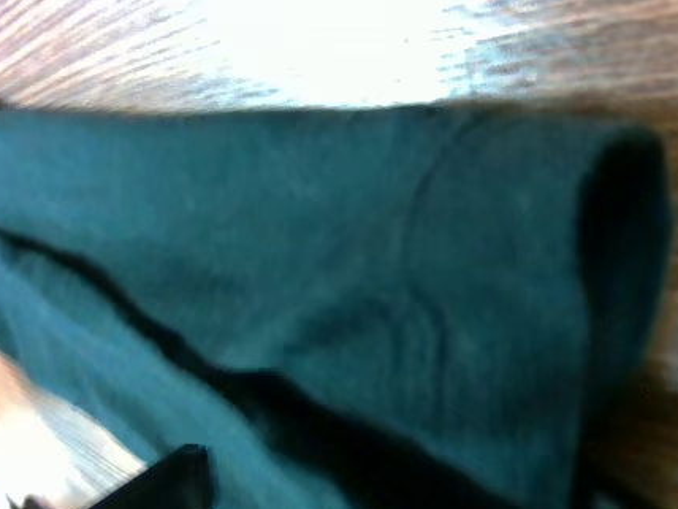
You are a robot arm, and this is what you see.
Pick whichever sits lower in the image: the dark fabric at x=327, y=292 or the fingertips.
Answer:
the fingertips
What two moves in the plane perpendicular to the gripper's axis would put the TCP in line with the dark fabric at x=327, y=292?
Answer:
left by 1.0 cm / up by 2.7 cm
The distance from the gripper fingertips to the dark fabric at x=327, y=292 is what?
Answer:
approx. 3.5 cm
